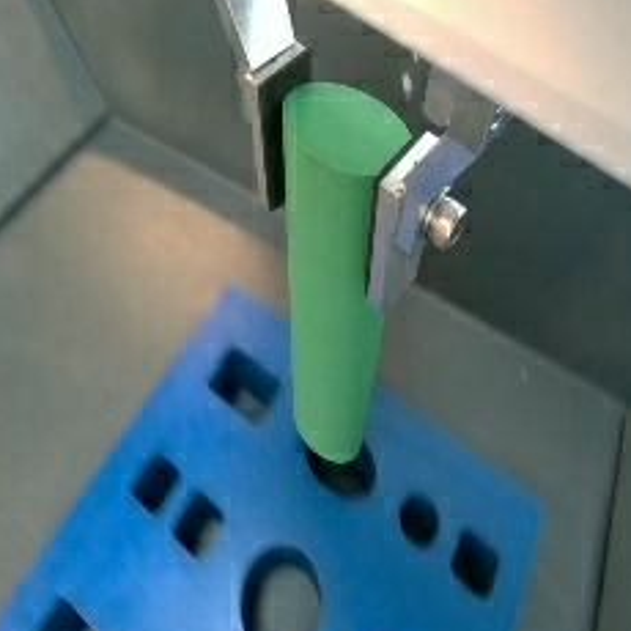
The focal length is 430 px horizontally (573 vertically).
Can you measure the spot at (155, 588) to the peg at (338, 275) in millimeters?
That's roughly 171mm.

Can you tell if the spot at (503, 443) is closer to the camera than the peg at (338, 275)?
Nope.

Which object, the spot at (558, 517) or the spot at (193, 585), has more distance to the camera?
It's the spot at (558, 517).

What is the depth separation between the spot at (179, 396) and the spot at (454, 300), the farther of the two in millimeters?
by 88mm

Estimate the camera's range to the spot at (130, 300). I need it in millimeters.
Close to 361mm.

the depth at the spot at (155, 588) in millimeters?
Looks like 222mm.

